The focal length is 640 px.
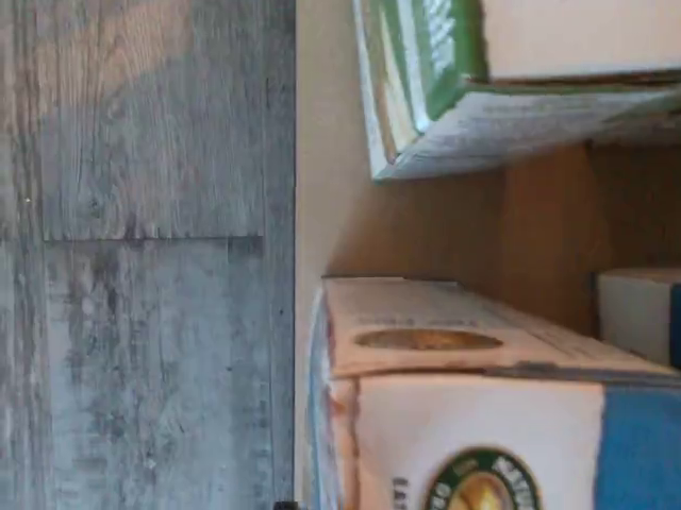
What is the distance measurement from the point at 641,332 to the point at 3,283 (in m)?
0.349

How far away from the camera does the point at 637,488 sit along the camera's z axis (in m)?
0.111

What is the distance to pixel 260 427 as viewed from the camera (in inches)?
15.40

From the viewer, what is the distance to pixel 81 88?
383 millimetres

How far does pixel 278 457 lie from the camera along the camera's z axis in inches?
15.44

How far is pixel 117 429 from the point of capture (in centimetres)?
39.1

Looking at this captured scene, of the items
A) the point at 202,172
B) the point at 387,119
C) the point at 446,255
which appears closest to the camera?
the point at 387,119

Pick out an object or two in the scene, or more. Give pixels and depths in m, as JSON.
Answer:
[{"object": "box", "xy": [478, 424], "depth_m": 0.110}, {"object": "green-and-white carton", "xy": [512, 105], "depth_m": 0.118}]

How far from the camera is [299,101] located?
12.04 inches

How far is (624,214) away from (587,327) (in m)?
0.057

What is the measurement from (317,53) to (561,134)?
0.169 m

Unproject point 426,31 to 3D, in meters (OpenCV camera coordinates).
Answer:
(0.015, -0.045, 0.124)

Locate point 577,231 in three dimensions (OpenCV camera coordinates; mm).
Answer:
(109, -17, 307)

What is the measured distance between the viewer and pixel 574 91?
0.359 ft

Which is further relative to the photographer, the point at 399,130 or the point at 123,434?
the point at 123,434

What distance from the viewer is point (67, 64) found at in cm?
38.2

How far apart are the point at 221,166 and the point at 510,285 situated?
185mm

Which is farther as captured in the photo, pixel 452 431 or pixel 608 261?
pixel 608 261
